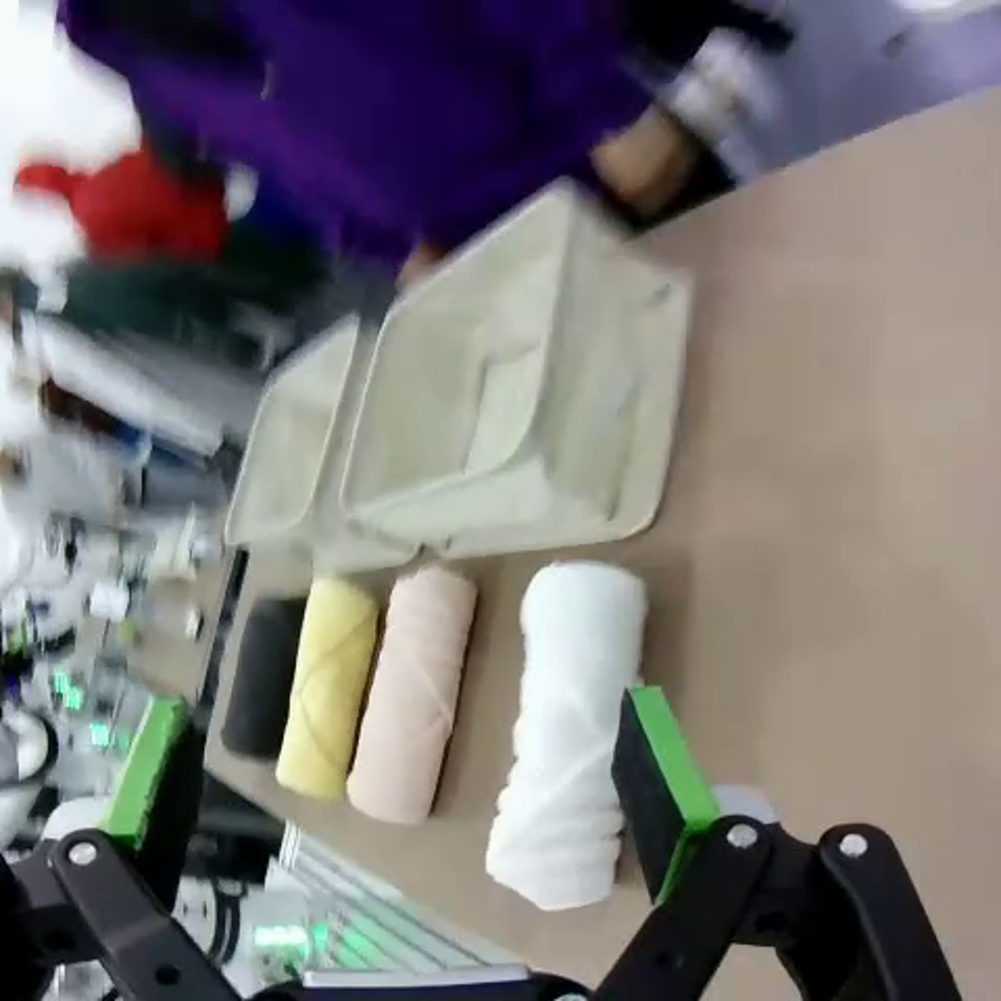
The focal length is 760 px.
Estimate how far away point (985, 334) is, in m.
0.332
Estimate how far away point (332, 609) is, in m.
0.774
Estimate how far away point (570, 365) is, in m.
0.472
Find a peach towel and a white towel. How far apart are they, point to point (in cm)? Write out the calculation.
Peach towel: pixel (413, 689), depth: about 61.6 cm
White towel: pixel (578, 710), depth: about 43.4 cm
Difference across the image: about 10.3 cm
Depth difference = 61.6 - 43.4 = 18.2 cm
Distance = sqrt(difference across the image^2 + depth difference^2) = sqrt(10.3^2 + 18.2^2) = 20.9 cm
